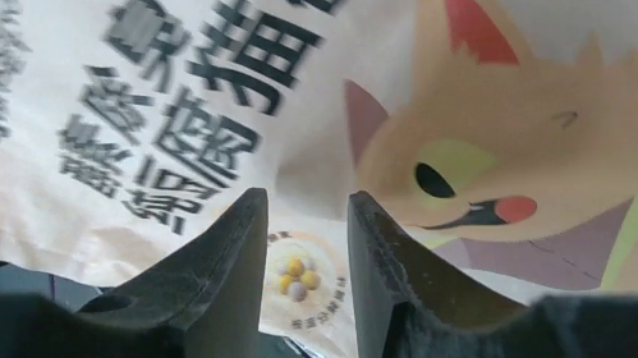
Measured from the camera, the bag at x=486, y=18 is 15 cm away.
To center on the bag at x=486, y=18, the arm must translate right.
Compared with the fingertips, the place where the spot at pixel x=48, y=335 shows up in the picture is lower.
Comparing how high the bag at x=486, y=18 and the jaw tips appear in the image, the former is higher.
